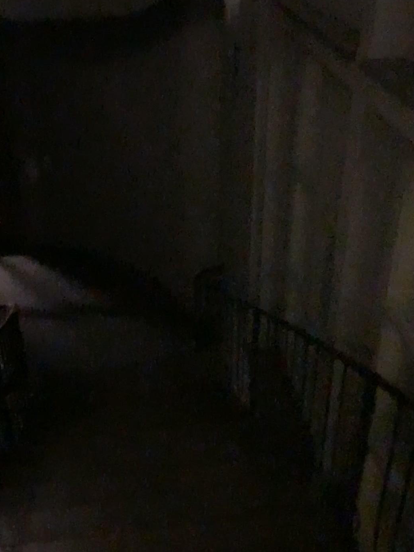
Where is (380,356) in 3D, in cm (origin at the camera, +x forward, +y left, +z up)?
(320, -86, -39)

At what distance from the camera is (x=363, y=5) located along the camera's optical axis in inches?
105

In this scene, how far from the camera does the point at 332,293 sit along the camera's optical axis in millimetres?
3879

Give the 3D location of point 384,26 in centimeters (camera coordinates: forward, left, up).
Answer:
(248, -70, 98)

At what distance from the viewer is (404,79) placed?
2.38m

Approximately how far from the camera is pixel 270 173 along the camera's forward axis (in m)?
4.61

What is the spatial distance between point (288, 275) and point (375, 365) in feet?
4.64

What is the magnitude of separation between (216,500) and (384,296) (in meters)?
1.31

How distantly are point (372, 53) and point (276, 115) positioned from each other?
186cm

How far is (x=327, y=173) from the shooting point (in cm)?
384

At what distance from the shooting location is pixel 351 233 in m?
3.01

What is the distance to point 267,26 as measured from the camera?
4113 millimetres

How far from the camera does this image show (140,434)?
4.26 metres

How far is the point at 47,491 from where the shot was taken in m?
3.51

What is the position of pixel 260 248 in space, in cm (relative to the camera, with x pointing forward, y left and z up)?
(494, -42, 21)
